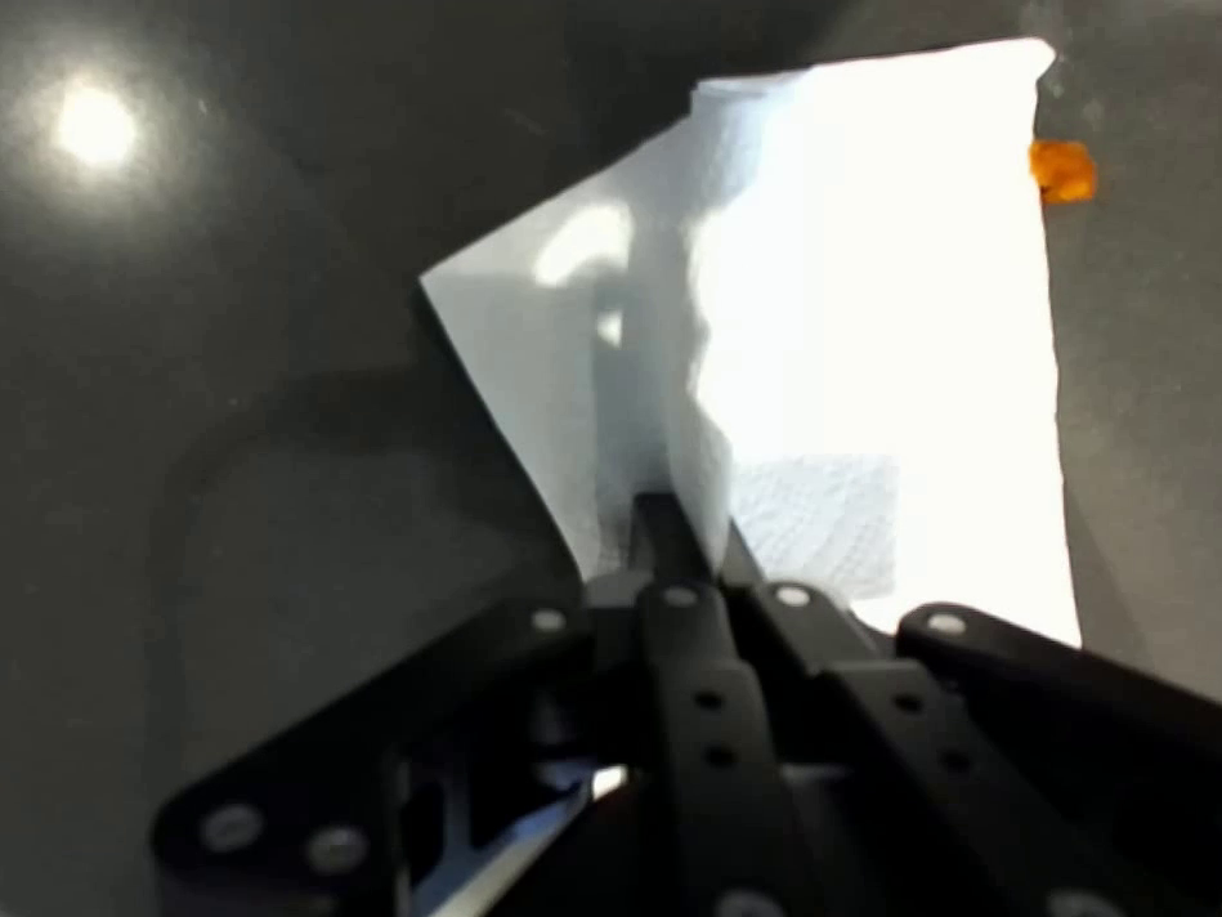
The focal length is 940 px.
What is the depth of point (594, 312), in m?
0.16
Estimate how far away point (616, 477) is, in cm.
16.7
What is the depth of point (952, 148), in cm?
15.8
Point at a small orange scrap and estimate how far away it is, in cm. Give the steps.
Position in the image: (1068, 174)
Opposite edges: (1060, 141), (1066, 204)
Span in the image = sqrt((1066 - 1060)^2 + (204 - 141)^2) = 63 px
Actual span ≈ 1.1 cm
Depth = focal length * actual span / span in the image = 940 * 1.1 / 63 = 16.4 cm
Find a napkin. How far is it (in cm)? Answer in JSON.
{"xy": [927, 309], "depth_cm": 16.3}
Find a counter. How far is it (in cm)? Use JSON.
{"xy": [14, 541], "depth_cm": 16.0}
